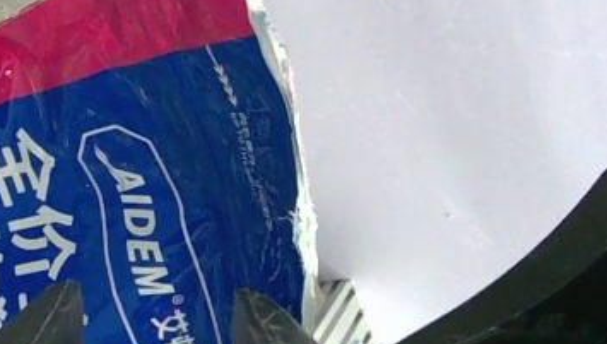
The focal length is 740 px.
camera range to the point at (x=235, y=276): 6.9 inches.
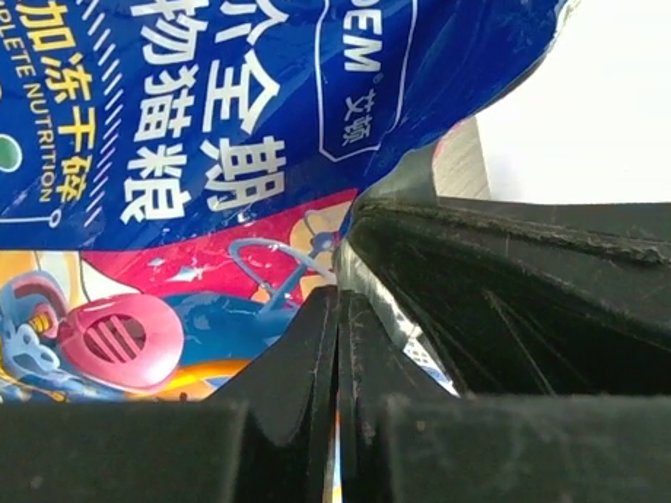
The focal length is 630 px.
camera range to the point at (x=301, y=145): 6.0 inches.
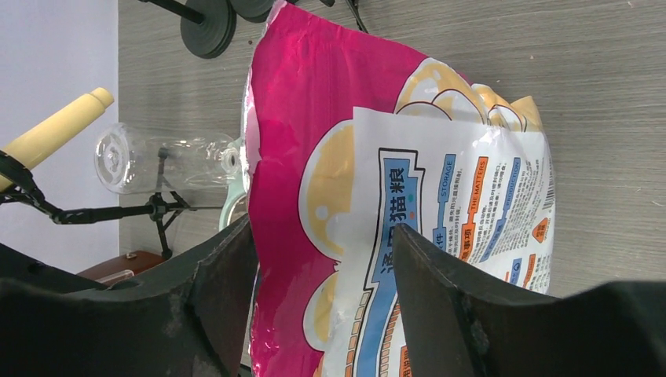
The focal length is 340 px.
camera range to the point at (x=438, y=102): 6.2 inches.
